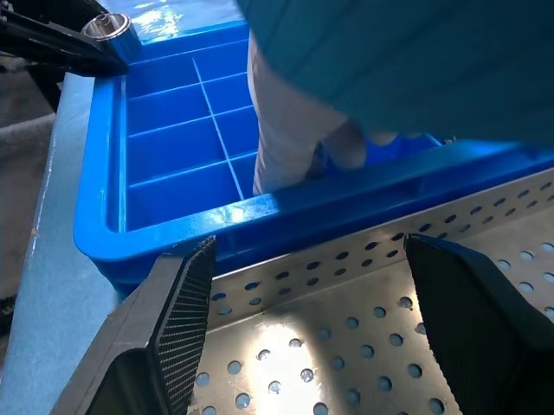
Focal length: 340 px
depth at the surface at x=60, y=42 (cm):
19.7
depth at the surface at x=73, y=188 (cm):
25.3
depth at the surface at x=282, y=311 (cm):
17.6
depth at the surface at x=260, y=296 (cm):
16.6
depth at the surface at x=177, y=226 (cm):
13.8
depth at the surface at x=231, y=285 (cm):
14.9
